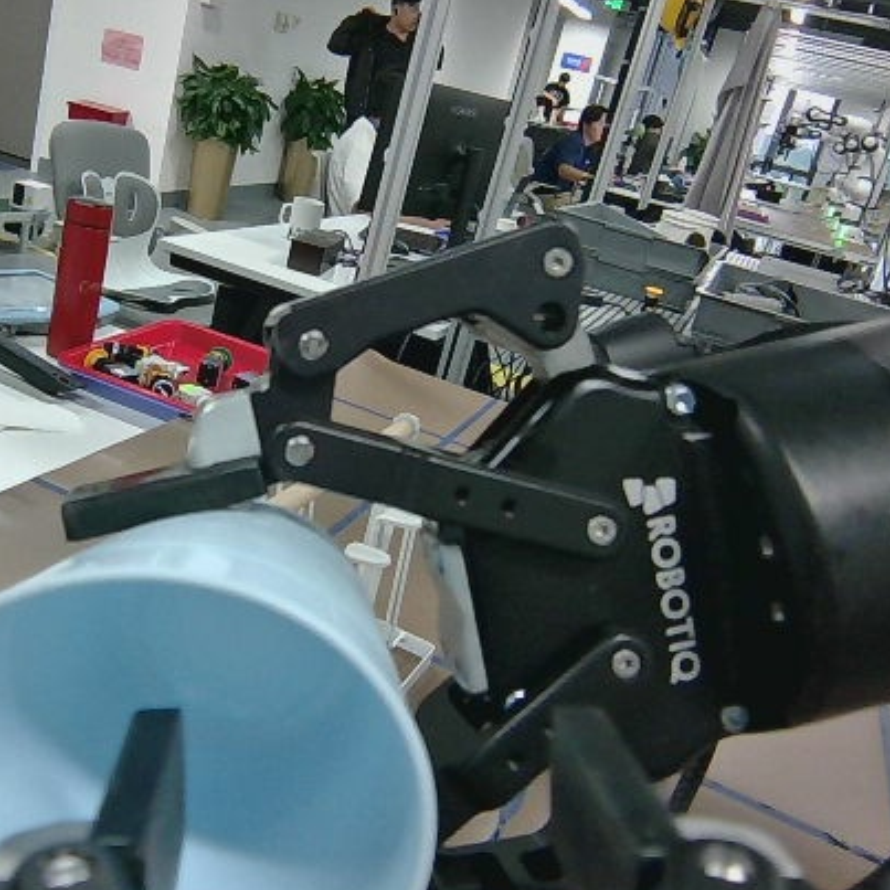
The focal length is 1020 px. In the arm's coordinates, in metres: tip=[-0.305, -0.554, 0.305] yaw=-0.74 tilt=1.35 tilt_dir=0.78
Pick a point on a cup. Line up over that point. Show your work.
Cup: at (226, 617)
Going straight down, the gripper lands: below the image
Gap right in the image ≈ -0.027 m
Gap up in the image ≈ 0.035 m
Image right, in the arm's axes = (cos(yaw), sin(yaw)) = (cos(-0.74), sin(-0.74)) = (0.738, -0.674)
Image up, in the arm's axes = (-sin(yaw), cos(yaw)) = (0.674, 0.738)
Move = gap right · image right + gap up · image up = -0.027 · (0.738, -0.674) + 0.035 · (0.674, 0.738) = (0.004, 0.044) m
Target = tip + move = (-0.305, -0.554) + (0.004, 0.044) = (-0.301, -0.510) m
Distance to move = √(0.004² + 0.044²) = 0.044 m
Lined up already (within 0.02 m)? 0.044 ≥ 0.02, so no
